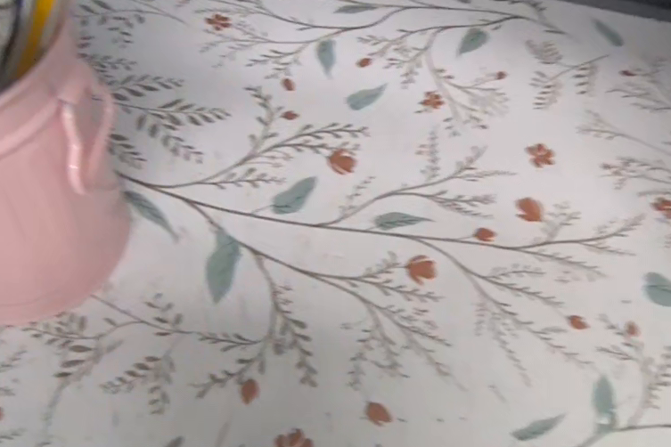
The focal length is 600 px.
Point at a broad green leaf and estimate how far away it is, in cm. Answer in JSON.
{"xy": [218, 270], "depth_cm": 29.0}
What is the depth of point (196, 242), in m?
0.296
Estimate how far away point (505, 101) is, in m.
0.370
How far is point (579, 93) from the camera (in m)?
0.381
